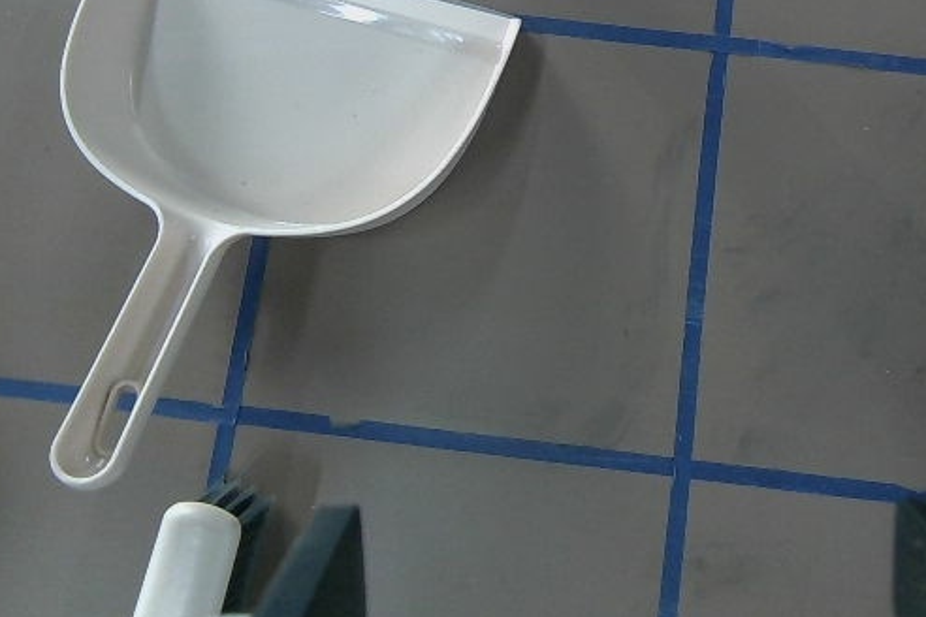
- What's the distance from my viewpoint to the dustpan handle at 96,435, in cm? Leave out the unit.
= 40.1
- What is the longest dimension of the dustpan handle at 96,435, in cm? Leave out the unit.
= 13.6
